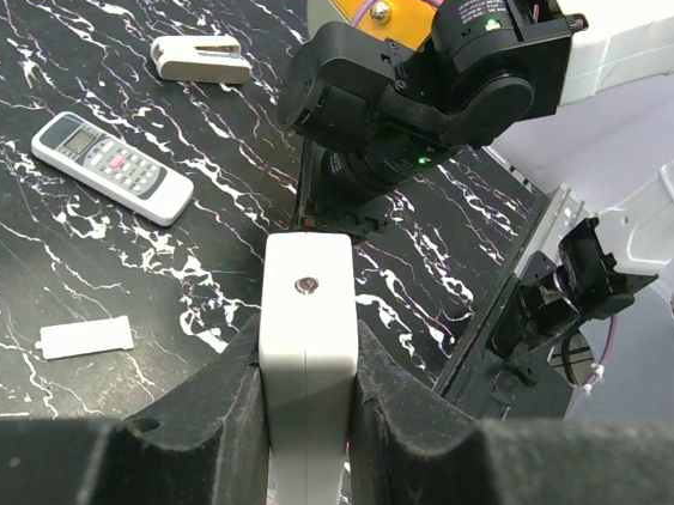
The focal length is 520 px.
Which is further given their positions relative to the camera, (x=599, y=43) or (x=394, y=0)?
(x=394, y=0)

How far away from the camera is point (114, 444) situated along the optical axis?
0.037 meters

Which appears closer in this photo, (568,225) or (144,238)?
(144,238)

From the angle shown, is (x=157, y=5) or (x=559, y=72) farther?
(x=157, y=5)

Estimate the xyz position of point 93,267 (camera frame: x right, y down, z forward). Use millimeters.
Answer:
(-194, 12, 404)

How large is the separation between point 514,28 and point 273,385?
0.859ft

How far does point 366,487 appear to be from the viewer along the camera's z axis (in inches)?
3.67

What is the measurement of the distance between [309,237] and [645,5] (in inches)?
10.73

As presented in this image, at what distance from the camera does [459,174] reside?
2.355 feet

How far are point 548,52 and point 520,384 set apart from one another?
380 mm

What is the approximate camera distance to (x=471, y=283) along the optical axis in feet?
2.005

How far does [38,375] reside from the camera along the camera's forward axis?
1.132ft

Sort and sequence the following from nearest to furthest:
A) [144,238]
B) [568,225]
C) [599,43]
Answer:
[599,43] → [144,238] → [568,225]

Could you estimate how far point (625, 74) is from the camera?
0.308 m

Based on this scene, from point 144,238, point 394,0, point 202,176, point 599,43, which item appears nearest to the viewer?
point 599,43

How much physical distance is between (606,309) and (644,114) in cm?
33.5

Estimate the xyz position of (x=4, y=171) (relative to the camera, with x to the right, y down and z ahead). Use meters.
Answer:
(-0.271, -0.066, 0.410)

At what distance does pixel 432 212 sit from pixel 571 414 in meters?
0.278

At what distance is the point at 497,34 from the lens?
28.8cm

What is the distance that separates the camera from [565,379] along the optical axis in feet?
1.969

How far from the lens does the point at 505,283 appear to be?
2.089 ft

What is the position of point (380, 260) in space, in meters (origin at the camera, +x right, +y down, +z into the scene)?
(0.046, 0.009, 0.559)

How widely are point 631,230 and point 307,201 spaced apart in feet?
0.995
